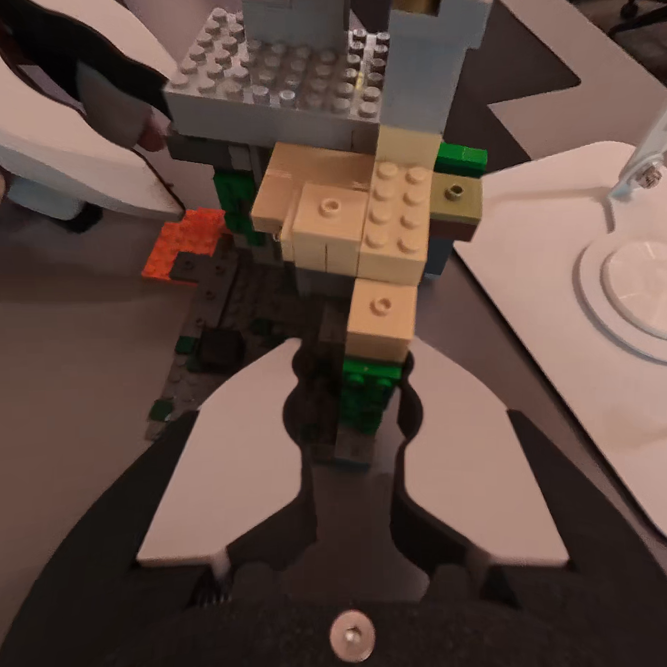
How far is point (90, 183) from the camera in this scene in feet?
0.47

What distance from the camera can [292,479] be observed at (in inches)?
2.91

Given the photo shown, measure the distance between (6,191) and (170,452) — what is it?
14.0 centimetres

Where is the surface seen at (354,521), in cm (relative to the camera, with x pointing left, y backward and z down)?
(-0.9, -14.8, 7.7)

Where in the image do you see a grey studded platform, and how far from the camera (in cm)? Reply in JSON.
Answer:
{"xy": [281, 74], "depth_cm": 12.7}

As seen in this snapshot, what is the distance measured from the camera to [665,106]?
192mm

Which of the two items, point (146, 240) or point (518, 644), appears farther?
point (146, 240)

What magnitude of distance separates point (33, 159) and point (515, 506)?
0.17 meters

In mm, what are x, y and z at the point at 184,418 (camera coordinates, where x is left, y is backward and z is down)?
(35, -92, 21)

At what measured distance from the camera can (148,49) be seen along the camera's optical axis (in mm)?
166

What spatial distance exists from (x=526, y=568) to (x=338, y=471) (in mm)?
107

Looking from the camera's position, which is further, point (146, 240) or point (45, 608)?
point (146, 240)

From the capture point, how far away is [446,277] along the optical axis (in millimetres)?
211

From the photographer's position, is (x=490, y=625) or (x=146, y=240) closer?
(x=490, y=625)

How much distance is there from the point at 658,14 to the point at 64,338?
237.5cm

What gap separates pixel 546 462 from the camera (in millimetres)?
75

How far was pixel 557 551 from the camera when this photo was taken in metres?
0.06

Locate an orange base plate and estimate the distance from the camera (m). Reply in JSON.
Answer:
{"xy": [187, 237], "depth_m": 0.219}

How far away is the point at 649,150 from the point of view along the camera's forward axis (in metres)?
0.21
